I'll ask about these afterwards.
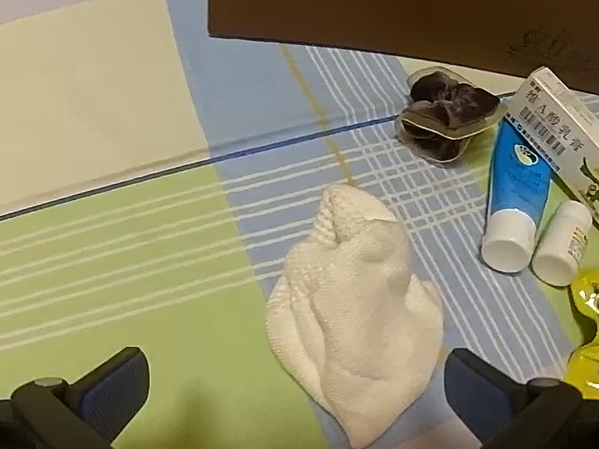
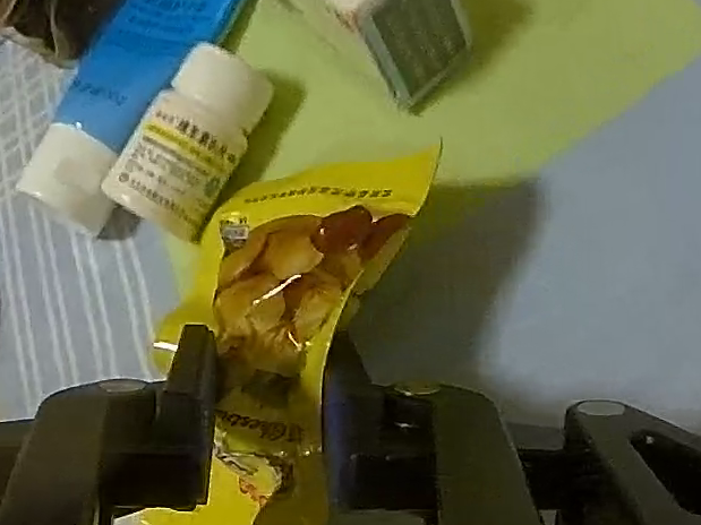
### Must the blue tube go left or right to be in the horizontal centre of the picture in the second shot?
Right.

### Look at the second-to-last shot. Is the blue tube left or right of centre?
Right.

